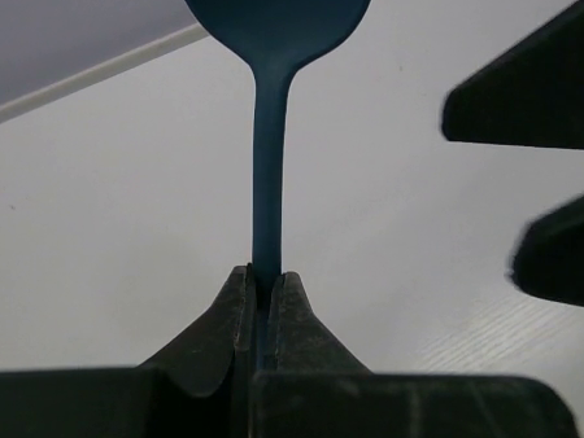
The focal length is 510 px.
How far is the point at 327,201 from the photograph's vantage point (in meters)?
0.51

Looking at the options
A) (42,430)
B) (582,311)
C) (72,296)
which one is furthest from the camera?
(72,296)

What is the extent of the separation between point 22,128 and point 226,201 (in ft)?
0.94

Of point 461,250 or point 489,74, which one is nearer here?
point 489,74

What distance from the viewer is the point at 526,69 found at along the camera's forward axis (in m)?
0.13

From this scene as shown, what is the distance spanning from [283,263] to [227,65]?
0.956 ft

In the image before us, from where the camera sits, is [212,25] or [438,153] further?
[438,153]

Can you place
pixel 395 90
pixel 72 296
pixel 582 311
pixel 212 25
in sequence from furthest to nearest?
pixel 395 90, pixel 72 296, pixel 582 311, pixel 212 25

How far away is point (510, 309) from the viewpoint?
1.421 feet

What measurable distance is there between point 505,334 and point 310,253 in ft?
0.60

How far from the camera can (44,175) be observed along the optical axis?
22.07 inches

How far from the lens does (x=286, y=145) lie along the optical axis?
0.55 meters

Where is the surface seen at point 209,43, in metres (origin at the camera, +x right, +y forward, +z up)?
(-0.108, 0.661, 0.229)

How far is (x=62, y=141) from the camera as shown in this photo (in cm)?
58.6

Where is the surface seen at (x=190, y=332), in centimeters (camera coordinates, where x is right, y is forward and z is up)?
(-1.9, 9.6, -2.2)

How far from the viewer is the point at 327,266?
47.0 cm

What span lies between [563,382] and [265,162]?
0.37m

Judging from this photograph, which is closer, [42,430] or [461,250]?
[42,430]

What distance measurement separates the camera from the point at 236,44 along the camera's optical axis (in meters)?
0.12

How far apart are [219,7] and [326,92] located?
486 millimetres

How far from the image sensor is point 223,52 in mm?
647

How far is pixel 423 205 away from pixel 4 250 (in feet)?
1.39

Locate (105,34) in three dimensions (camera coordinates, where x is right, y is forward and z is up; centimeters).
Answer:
(-24.2, 65.5, 24.0)
